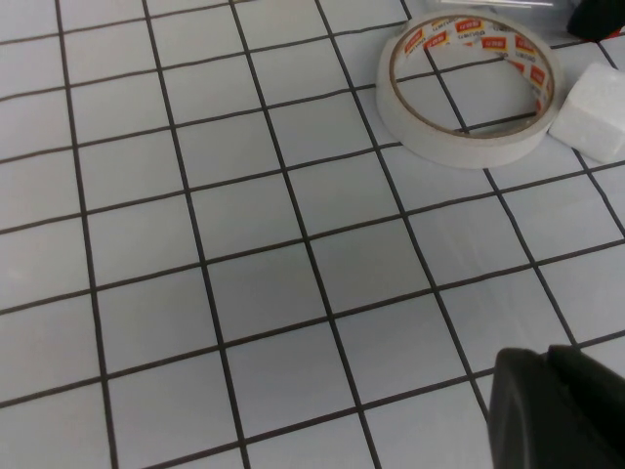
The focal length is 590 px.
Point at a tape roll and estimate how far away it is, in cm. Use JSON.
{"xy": [472, 28], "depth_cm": 36.8}
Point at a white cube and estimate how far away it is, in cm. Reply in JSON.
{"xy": [589, 124], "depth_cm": 32.4}
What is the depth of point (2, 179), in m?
0.32
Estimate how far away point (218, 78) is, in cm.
35.8
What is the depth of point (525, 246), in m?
0.31
